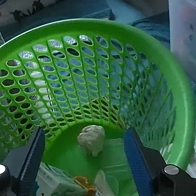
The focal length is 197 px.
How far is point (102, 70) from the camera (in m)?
0.32
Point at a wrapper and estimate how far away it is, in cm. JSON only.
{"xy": [102, 189], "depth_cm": 30.8}
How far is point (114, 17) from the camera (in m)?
0.84
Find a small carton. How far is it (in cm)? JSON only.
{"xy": [57, 189], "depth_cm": 23.8}
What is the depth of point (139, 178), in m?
0.09
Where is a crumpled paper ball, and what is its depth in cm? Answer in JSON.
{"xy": [92, 139], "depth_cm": 36.4}
